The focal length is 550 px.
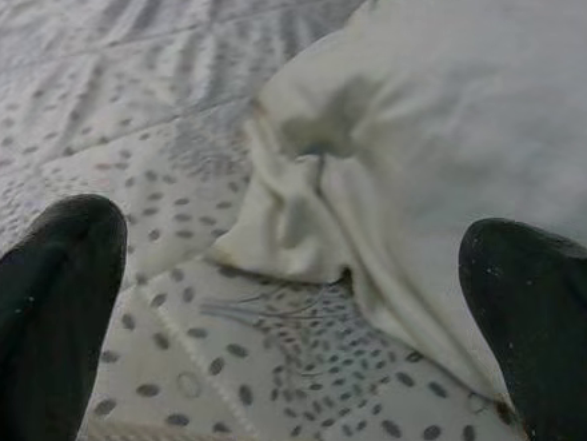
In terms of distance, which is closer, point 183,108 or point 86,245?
point 86,245

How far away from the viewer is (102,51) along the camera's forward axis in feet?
1.304

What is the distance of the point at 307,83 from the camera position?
27.6 centimetres

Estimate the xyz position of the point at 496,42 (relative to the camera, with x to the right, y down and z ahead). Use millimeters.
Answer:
(88, -77, 238)

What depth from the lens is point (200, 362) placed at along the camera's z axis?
9.25 inches

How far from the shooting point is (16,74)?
0.359m

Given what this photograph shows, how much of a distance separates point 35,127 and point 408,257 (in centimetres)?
23.5

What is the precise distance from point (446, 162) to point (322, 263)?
0.266ft

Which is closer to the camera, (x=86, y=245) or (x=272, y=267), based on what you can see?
(x=86, y=245)

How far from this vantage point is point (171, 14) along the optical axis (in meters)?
0.458

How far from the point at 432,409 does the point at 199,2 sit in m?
0.400

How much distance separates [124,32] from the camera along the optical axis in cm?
42.3

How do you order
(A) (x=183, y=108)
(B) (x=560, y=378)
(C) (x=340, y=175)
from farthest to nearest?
(A) (x=183, y=108) → (C) (x=340, y=175) → (B) (x=560, y=378)

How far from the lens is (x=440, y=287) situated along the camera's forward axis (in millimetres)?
241

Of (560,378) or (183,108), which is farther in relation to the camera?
(183,108)

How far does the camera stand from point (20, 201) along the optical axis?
0.279 meters

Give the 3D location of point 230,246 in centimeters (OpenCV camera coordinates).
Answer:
(-3.3, 1.3, 27.8)

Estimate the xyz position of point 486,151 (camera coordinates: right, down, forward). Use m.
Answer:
(0.079, -0.028, 0.227)

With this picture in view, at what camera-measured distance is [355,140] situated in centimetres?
26.4

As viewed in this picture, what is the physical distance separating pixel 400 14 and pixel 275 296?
15.2 cm

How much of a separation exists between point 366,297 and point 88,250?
0.656ft

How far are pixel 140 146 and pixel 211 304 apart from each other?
0.123 metres

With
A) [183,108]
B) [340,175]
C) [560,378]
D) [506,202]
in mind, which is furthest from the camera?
[183,108]
